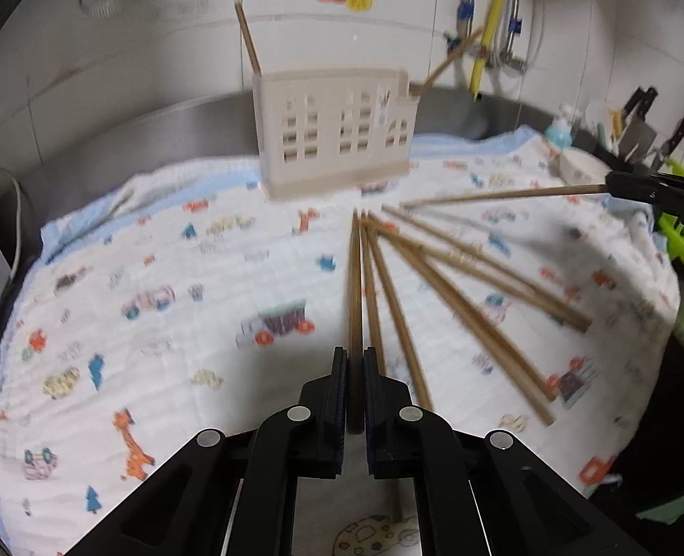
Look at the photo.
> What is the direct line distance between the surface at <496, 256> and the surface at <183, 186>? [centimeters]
37 centimeters.
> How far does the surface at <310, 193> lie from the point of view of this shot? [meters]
0.32 meters.
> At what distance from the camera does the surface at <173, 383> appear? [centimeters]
16 centimeters.
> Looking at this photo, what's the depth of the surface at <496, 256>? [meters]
0.25 meters.
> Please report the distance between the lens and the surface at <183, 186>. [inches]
13 inches.
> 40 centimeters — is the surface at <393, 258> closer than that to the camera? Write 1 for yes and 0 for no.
1
